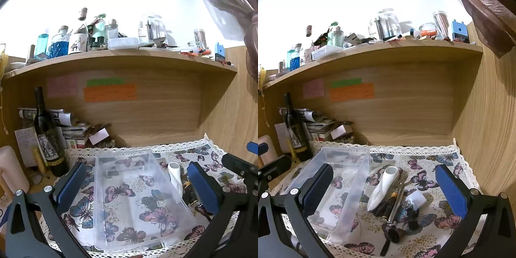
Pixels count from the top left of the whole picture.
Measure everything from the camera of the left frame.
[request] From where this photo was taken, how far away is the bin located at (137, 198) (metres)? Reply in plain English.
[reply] The bin located at (137, 198) lies at roughly 0.269 metres from the camera.
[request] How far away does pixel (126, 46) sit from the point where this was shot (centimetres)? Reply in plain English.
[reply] Pixel (126, 46) sits 20.7 centimetres from the camera.
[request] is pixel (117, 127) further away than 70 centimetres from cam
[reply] No
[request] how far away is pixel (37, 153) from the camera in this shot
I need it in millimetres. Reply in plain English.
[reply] Measured from the camera, pixel (37, 153) is 328 millimetres away.
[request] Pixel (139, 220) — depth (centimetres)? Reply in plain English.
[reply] The camera sees pixel (139, 220) at a depth of 21.0 centimetres.
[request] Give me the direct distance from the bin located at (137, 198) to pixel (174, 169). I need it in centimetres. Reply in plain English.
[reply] The distance from the bin located at (137, 198) to pixel (174, 169) is 13.8 centimetres.
